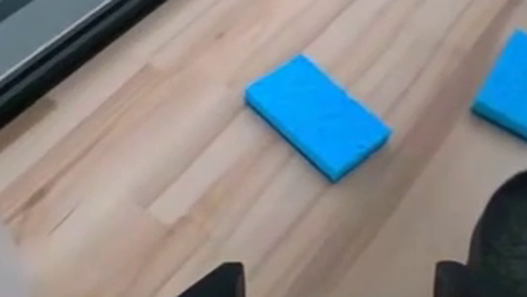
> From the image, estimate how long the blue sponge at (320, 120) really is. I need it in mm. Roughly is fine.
104 millimetres.
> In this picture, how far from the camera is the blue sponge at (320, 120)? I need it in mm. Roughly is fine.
421 millimetres.
